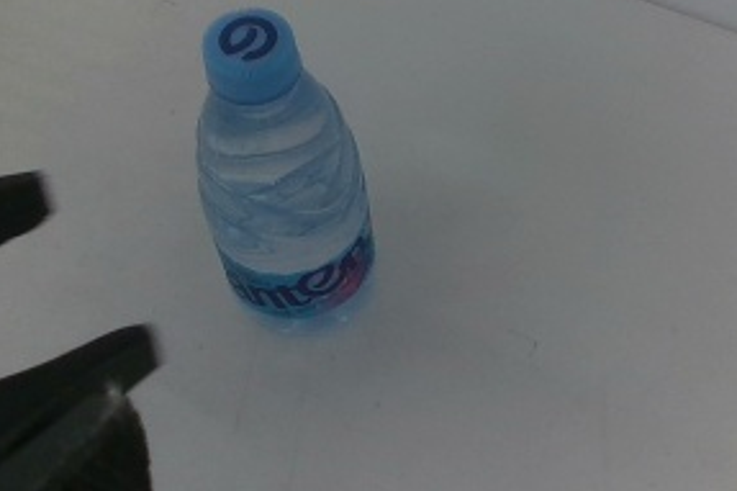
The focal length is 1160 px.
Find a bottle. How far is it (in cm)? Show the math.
Pixel: (283, 188)
Edge pixels: (198, 181), (356, 146)
Span in the image = sqrt((356 - 198)**2 + (181 - 146)**2) = 162 px
Actual span ~ 6.1 cm
Depth = focal length * actual span / span in the image = 1160 * 6.1 / 162 = 43.7 cm
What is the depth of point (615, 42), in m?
0.606
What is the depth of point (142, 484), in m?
0.117
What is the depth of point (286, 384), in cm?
49.8
